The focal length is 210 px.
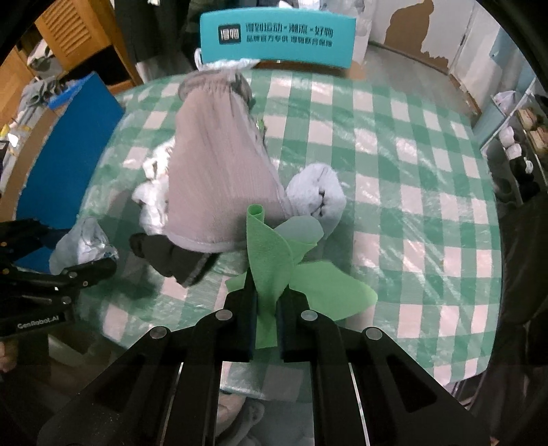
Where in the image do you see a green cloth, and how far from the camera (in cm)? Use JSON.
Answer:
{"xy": [270, 254], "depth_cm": 10.3}

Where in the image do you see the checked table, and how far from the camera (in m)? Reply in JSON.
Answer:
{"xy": [411, 192], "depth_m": 0.204}

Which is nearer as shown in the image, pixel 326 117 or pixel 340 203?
pixel 340 203

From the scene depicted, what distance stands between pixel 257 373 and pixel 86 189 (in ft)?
1.100

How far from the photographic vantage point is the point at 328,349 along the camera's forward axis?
0.058 meters

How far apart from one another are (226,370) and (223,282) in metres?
0.080

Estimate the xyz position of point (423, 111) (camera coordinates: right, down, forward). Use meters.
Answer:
(0.241, -0.168, 0.220)

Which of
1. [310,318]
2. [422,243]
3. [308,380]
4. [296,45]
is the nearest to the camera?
[310,318]

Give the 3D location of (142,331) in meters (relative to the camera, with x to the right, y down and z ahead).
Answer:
(-0.121, 0.108, 0.162)

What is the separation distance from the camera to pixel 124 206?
0.218m

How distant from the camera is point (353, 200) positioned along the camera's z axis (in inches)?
8.30

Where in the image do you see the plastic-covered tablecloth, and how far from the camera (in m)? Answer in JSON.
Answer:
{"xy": [411, 165], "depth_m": 0.212}

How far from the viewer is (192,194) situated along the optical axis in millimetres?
159

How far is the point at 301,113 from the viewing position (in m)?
0.246

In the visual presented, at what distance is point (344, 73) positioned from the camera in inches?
15.33

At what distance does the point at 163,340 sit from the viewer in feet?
0.201

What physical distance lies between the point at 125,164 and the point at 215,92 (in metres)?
0.154

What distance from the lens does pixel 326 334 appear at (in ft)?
0.217

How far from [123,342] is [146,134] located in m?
0.267

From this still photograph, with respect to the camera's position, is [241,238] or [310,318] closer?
[310,318]
